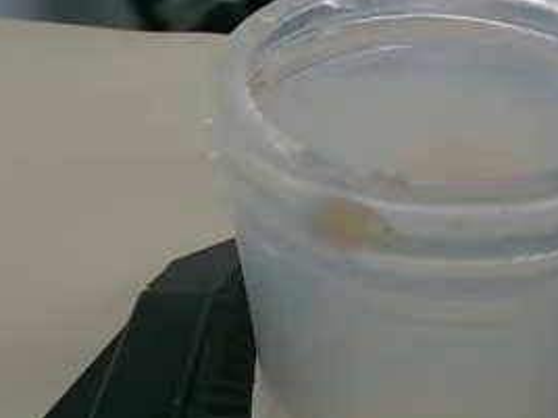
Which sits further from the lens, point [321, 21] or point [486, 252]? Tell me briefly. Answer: Point [321, 21] is farther.
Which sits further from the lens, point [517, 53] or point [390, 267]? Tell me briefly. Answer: Point [517, 53] is farther.
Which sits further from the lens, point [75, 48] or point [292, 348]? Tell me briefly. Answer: Point [75, 48] is farther.
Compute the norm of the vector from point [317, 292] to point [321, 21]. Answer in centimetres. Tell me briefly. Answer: 3.5 cm
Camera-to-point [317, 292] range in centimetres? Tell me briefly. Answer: Point [317, 292] sits about 7.4 cm away.
